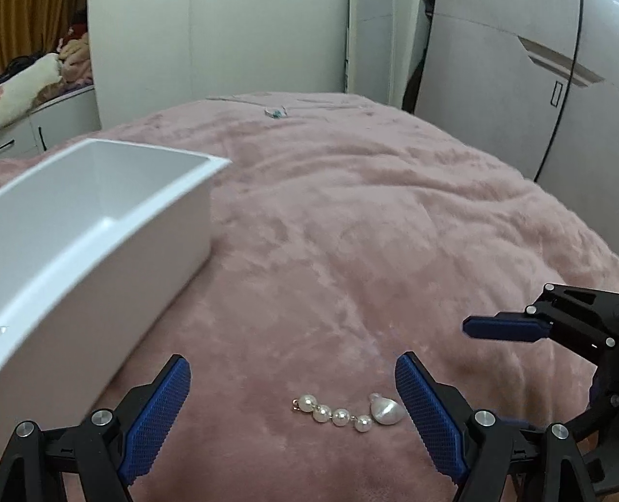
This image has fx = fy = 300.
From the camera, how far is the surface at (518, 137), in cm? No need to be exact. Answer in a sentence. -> Measured from the camera, the surface at (518, 137) is 120cm away.
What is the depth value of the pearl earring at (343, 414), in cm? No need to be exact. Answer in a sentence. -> Judging by eye, the pearl earring at (343, 414) is 17cm from the camera.
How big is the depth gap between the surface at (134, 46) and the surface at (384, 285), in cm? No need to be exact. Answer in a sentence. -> Depth-wise, the surface at (134, 46) exceeds the surface at (384, 285) by 50cm.
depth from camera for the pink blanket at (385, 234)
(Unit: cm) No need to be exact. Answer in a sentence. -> From the lens, the pink blanket at (385, 234) is about 31cm away.
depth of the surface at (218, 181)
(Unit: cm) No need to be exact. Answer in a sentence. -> The range from the camera to the surface at (218, 181) is 36cm.
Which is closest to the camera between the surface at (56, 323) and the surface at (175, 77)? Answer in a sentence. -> From the camera's viewpoint, the closer of the surface at (56, 323) and the surface at (175, 77) is the surface at (56, 323).
